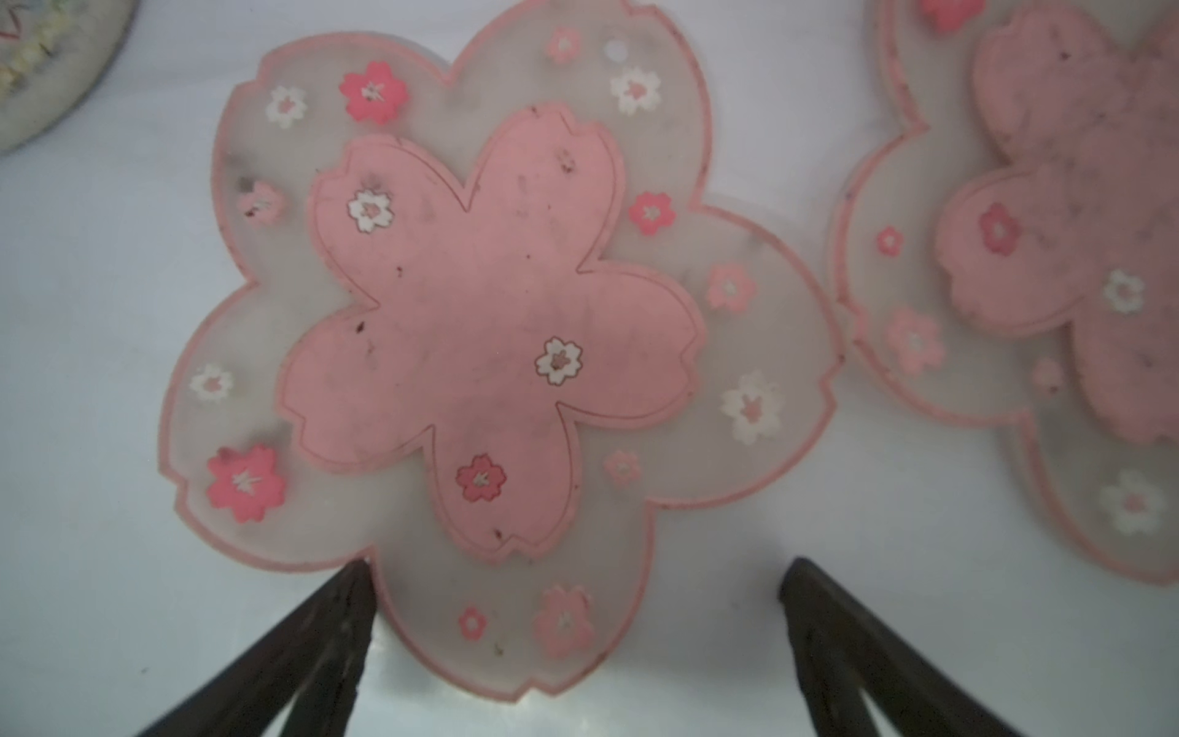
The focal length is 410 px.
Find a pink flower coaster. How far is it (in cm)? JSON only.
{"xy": [492, 332], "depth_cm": 9.9}
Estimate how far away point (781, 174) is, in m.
0.10
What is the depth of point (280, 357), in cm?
10.1
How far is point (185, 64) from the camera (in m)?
0.10
